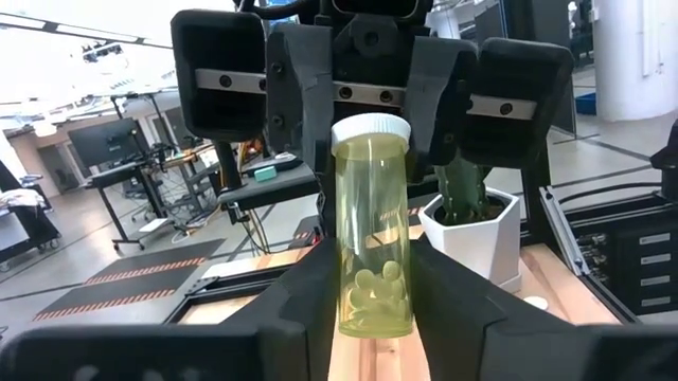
Tell me if the bottle at (372,228) would slide into a 1cm opening without touching the sides. Return JSON.
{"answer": false}
Give me a length estimate for the bottle at (372,228). Use centimetres. Return JSON.
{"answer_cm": 6.2}
Range to the bottle at (372,228), in centimetres? Return JSON.
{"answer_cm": 9.8}
